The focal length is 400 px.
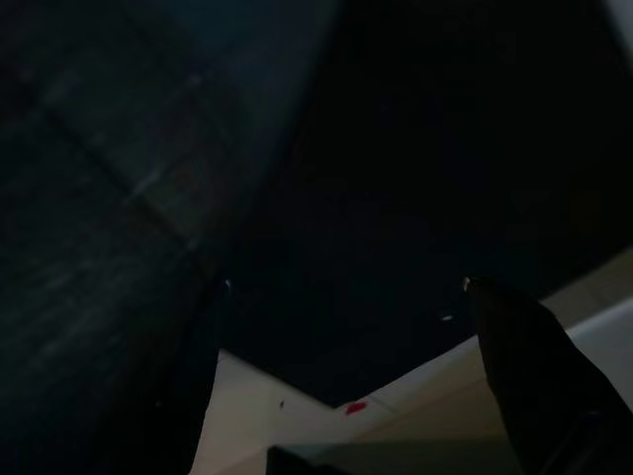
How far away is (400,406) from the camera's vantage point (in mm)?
782

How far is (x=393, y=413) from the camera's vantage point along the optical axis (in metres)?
0.793
